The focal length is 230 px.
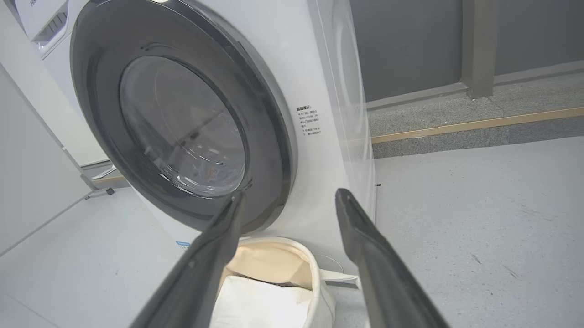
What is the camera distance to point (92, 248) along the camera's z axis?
46.87 inches

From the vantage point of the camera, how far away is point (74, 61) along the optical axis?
1.338 ft

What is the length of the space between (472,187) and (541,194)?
0.581ft

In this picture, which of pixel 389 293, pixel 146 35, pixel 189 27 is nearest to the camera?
pixel 389 293

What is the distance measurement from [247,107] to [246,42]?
3.52 inches

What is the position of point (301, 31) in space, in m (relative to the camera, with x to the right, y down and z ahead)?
(0.014, -0.171, 0.289)

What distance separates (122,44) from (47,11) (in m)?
0.226

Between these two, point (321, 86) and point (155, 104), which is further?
point (155, 104)

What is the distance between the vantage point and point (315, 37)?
0.291m

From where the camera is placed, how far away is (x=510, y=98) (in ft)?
3.008

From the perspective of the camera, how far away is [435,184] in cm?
80.9

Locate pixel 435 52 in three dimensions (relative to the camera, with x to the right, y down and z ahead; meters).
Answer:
(0.694, -0.536, 1.056)

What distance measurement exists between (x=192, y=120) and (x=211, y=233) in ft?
1.480

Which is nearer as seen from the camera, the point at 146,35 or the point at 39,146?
the point at 146,35

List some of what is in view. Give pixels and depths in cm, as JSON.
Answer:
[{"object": "printed text", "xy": [309, 120], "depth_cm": 35.1}]

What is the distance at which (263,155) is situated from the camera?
1.228 ft

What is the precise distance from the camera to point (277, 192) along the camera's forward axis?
0.395m

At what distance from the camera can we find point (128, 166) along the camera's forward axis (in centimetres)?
53.3
